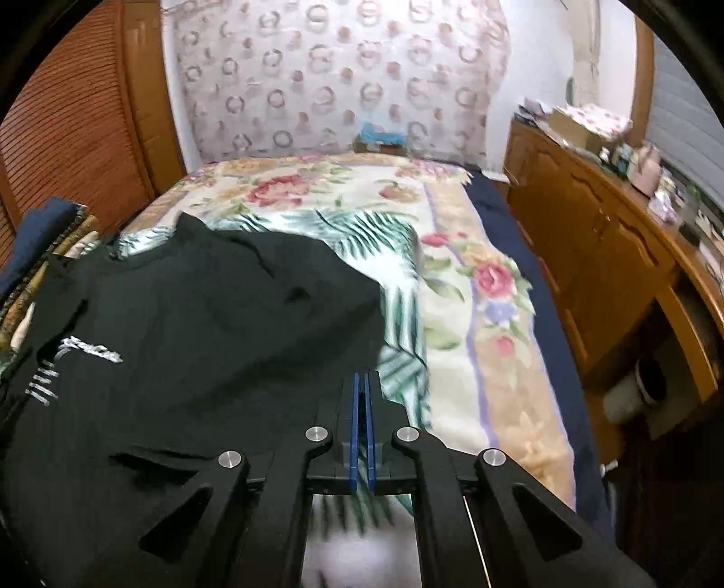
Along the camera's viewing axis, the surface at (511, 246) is 70.5 centimetres out.
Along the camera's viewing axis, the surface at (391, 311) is 18.6 centimetres out.
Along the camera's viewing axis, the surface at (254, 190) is 94.7 centimetres out.
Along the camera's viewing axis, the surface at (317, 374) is 16.1 centimetres out.
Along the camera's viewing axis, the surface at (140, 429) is 12.1 centimetres out.
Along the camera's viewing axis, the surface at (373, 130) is 153.6 centimetres out.
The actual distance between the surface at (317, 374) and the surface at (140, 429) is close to 12.2 centimetres.
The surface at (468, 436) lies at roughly 37.7 centimetres from the camera.
